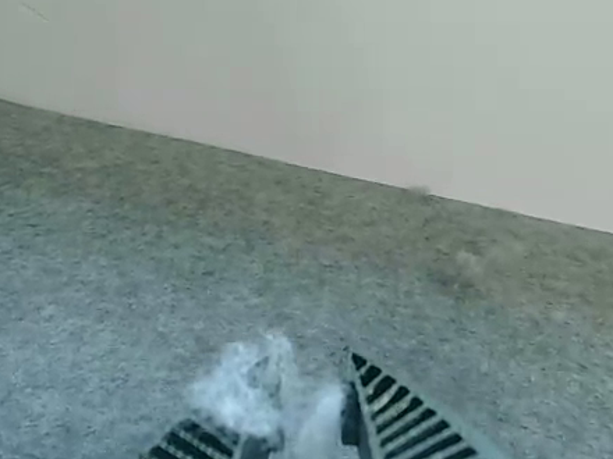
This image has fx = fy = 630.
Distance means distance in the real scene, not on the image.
Between the point at (392, 270) and the point at (35, 60), what's the distance? A rough figure will do. Don't use digits.
=> thirty-two centimetres
What's the depth of the point at (603, 81) in this frame? A rough figure will do. Don't use digits.
=> thirty-nine centimetres
Next: depth of the point at (350, 102) minus depth of the point at (392, 270). A rough figure will do. Don't use digits.
=> seven centimetres
So which is further, the point at (35, 60) or the point at (202, 209)?
=> the point at (35, 60)
